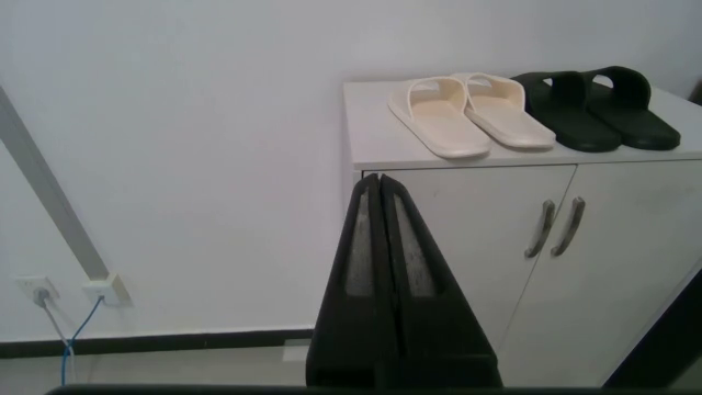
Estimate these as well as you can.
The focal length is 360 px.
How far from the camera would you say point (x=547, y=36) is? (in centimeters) 50.6 cm
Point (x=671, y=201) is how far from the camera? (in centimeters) 37.4 cm
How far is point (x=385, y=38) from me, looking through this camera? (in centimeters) 48.9 cm
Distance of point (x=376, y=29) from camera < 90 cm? yep
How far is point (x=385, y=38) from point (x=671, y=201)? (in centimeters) 38.7 cm
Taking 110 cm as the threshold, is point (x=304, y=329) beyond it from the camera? nope
